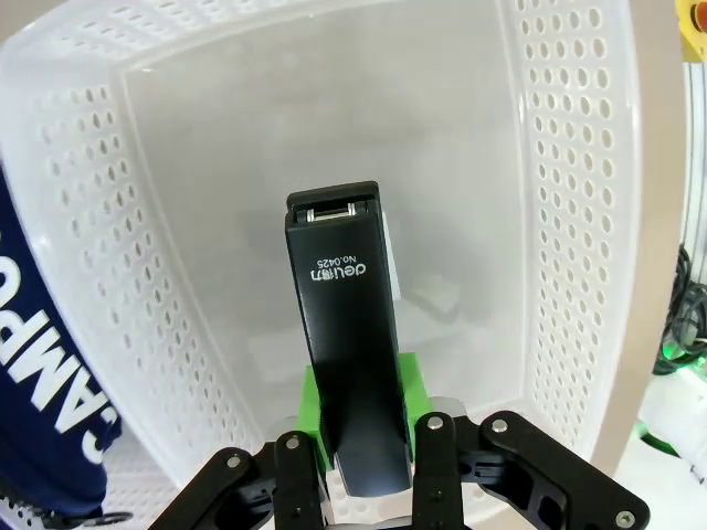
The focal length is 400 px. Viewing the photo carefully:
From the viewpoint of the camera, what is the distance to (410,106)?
0.172m

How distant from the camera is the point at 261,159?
0.571 ft

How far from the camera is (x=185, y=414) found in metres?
0.170

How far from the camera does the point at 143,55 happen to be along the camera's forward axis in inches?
5.61

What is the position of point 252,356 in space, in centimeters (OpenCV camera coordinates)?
(-5.7, 4.8, 21.8)

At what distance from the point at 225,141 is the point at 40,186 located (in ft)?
0.286

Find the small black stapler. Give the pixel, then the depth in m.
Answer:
(345,320), 0.117 m

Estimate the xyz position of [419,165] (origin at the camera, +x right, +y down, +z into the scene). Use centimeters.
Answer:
(3.1, -5.0, 18.5)

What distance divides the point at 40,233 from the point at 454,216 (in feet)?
0.595

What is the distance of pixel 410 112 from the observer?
0.568ft

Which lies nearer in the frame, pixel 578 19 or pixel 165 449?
pixel 578 19

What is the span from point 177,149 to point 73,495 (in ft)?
0.630

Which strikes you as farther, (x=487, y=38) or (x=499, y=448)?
(x=487, y=38)

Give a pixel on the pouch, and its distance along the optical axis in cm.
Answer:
(34,375), 15.6 cm

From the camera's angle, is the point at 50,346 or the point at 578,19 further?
the point at 50,346

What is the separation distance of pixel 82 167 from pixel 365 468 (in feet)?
0.507

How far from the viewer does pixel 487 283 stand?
0.218 meters

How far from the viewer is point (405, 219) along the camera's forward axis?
0.196 meters

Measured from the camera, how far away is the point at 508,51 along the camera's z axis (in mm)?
163
